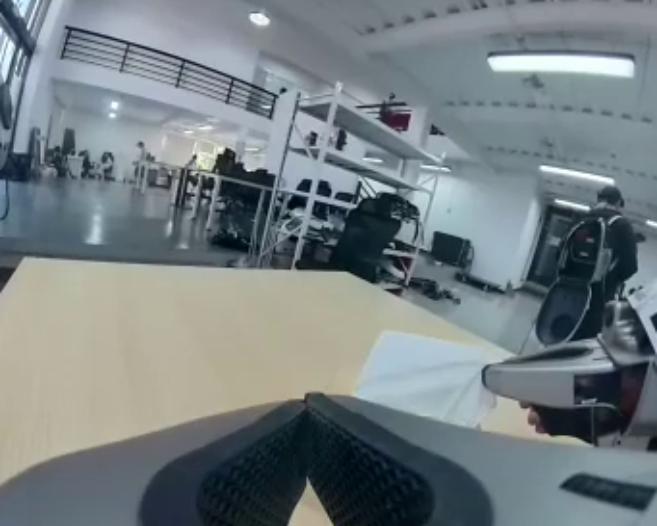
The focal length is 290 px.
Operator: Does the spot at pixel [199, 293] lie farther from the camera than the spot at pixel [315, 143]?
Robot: no
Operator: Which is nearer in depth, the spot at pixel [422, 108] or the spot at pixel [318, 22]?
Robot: spot at pixel [318, 22]
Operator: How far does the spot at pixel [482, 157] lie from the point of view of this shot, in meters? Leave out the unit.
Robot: 4.90
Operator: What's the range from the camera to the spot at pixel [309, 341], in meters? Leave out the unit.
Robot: 0.51
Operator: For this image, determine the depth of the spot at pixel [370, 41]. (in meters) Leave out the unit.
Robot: 2.55
